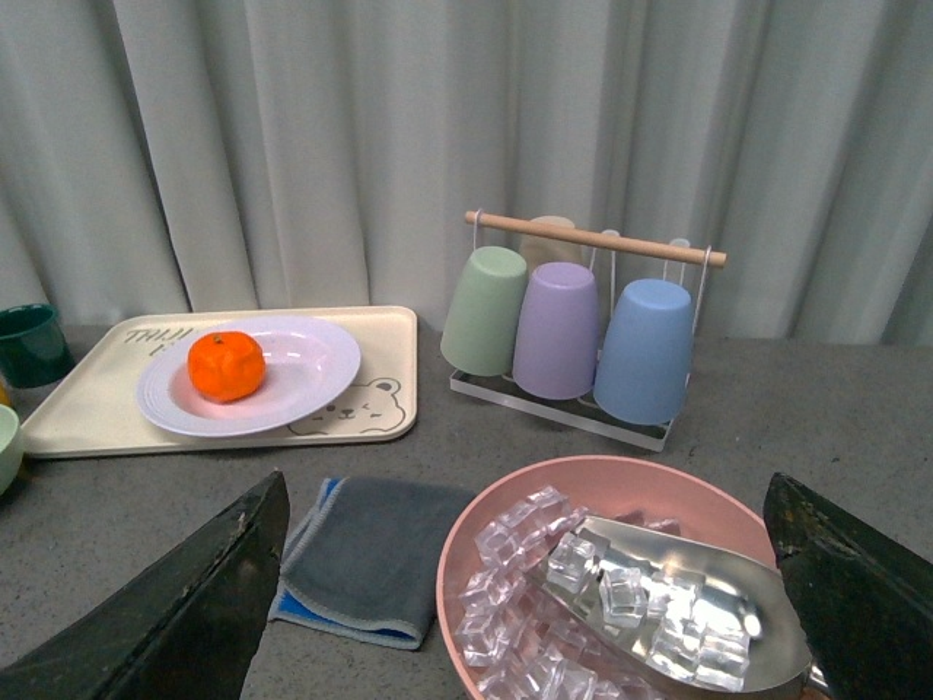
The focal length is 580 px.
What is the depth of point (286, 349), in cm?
68.5
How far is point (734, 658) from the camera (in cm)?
27.8
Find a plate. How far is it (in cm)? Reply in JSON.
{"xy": [312, 356], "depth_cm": 67.2}
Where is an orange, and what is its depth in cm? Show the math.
Position in the image: (225, 360)
Endpoints: (225, 331), (225, 401)
Span in pixels = 401 − 331 = 70 px
Real span ≈ 7.3 cm
Distance from the camera = focal length × real span ÷ span in pixels = 580 × 7.3 ÷ 70 = 60.5 cm
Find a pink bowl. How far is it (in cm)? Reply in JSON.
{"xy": [607, 484], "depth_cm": 38.9}
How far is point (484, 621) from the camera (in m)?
0.32
